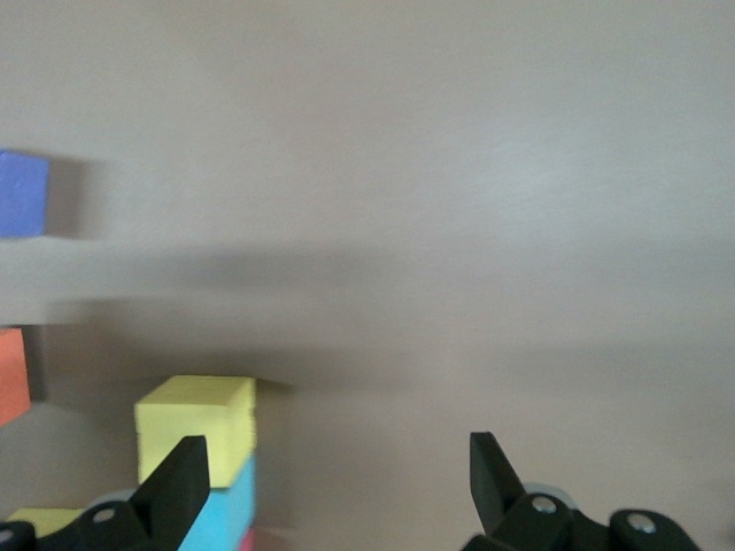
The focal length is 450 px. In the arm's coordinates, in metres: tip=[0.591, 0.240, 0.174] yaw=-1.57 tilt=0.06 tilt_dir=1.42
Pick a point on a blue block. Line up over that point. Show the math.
Blue block: pixel (24, 172)
Spot straight below the gripper: (367, 330)
Error right in the image ~ -0.243 m
Error up in the image ~ 0.120 m
Image right, in the arm's axes = (cos(yaw), sin(yaw)) = (cos(-1.57), sin(-1.57)) = (0.001, -1.000)
Image up, in the arm's axes = (-sin(yaw), cos(yaw)) = (1.000, 0.001)
Move = error right * image right + error up * image up = -0.243 * (0.001, -1.000) + 0.120 * (1.000, 0.001) = (0.120, 0.243) m
Target = tip + move = (0.591, 0.240) + (0.120, 0.243) = (0.711, 0.483) m
Length of the move = sqrt(0.120**2 + 0.243**2) = 0.271 m
Already lined up (within 0.02 m)? 0.271 >= 0.02, so no
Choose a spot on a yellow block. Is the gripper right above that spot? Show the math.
Yellow block: pixel (192, 404)
Spot straight below the gripper: (367, 330)
Error right in the image ~ -0.113 m
Error up in the image ~ -0.037 m
Image right, in the arm's axes = (cos(yaw), sin(yaw)) = (cos(-1.57), sin(-1.57)) = (0.001, -1.000)
Image up, in the arm's axes = (-sin(yaw), cos(yaw)) = (1.000, 0.001)
Move = error right * image right + error up * image up = -0.113 * (0.001, -1.000) + (-0.037) * (1.000, 0.001) = (-0.037, 0.113) m
Target = tip + move = (0.591, 0.240) + (-0.037, 0.113) = (0.554, 0.353) m
Length of the move = sqrt((-0.037)**2 + 0.113**2) = 0.119 m
Lined up (within 0.02 m)? 0.119 >= 0.02, so no
